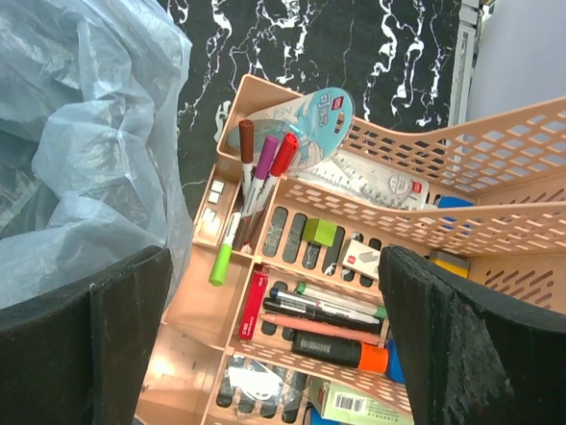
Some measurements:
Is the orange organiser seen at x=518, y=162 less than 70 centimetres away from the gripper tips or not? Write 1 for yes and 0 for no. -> 1
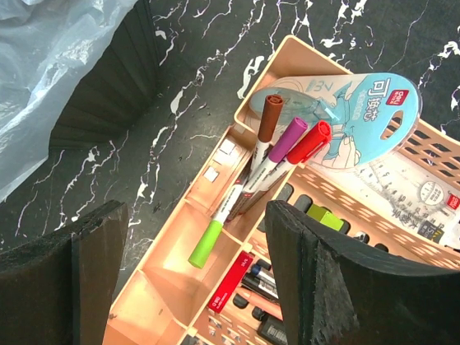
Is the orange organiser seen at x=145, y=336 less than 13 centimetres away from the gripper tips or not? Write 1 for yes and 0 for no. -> 0
